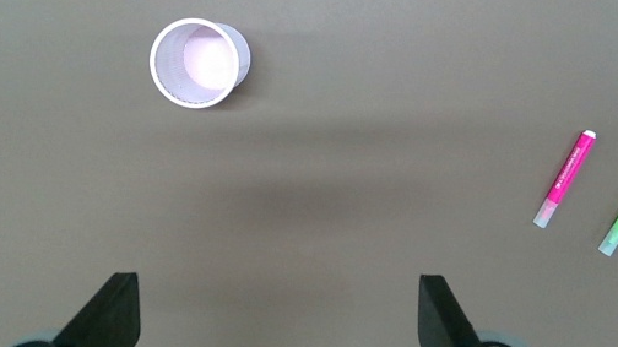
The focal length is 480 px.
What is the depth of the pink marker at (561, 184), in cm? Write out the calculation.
Real size ≈ 13.2 cm
Edge pixels: (538, 226), (591, 132)
Size in the image = √((591 - 538)² + (226 - 132)²) = 108 px
Depth = focal length × real size / size in the image = 480 × 13.2 / 108 = 58.7 cm
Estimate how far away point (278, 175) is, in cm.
59.3
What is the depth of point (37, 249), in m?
0.618
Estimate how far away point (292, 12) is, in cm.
56.0
